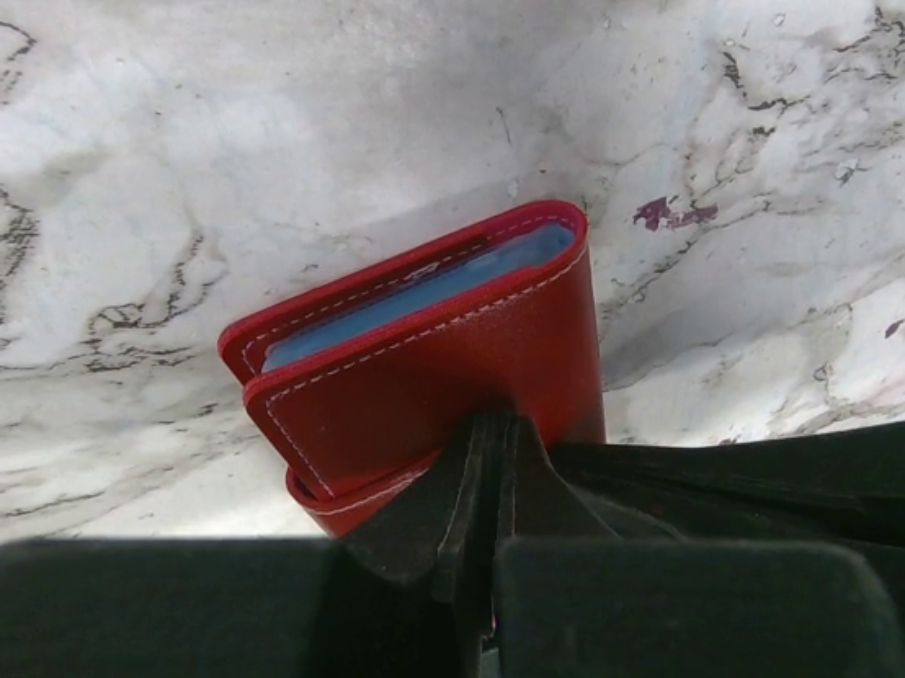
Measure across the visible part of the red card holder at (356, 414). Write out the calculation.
Real size: about 7.1 cm
Opposite edges: (261, 430), (593, 311)
Apparent size = sqrt((593 - 261)^2 + (430 - 311)^2) = 353 px
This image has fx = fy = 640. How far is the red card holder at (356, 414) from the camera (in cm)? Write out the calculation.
Distance = focal length * real size / apparent size = 640 * 7.1 / 353 = 12.9 cm
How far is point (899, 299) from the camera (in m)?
0.236
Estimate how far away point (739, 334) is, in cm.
20.5
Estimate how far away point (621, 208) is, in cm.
14.7
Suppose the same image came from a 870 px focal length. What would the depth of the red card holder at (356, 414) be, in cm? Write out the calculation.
Distance = focal length * real size / apparent size = 870 * 7.1 / 353 = 17.5 cm
